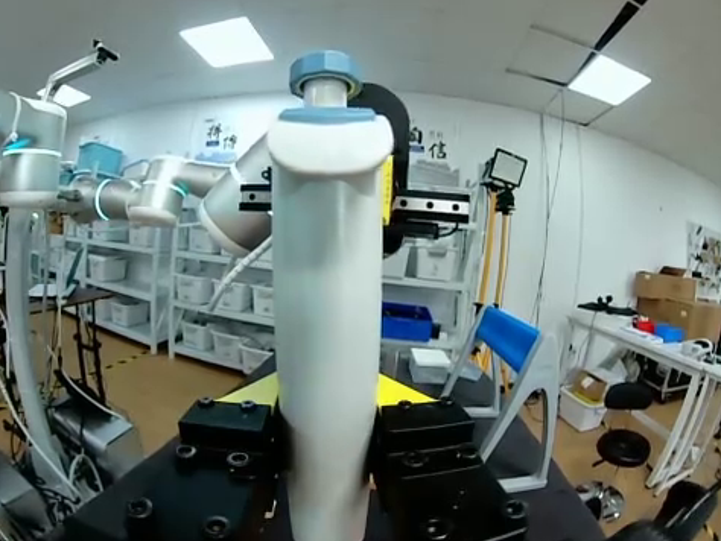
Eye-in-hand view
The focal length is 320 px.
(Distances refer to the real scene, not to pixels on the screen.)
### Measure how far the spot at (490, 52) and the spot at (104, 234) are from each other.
~3803 mm

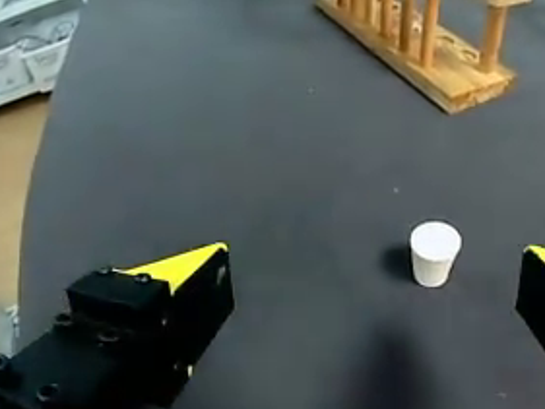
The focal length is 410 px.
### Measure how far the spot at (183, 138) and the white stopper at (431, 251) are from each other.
~188 mm

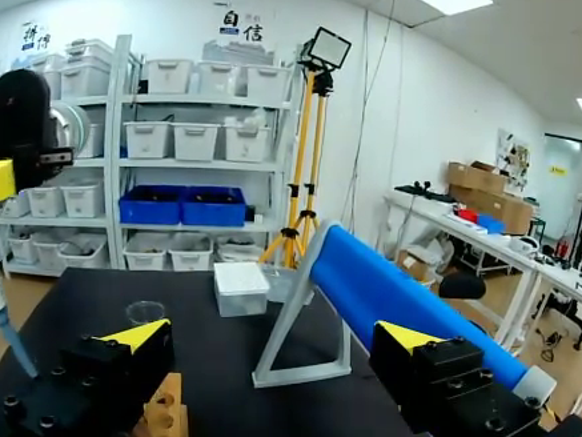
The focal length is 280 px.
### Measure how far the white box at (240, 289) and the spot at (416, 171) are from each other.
~2794 mm

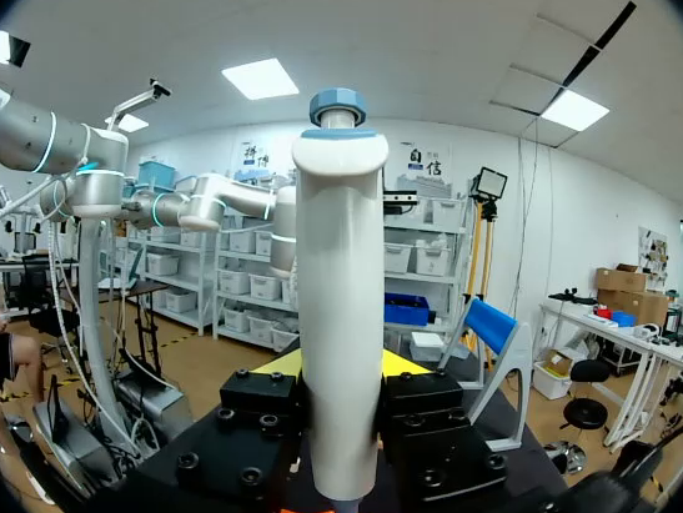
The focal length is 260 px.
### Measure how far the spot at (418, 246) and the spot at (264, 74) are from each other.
~2064 mm

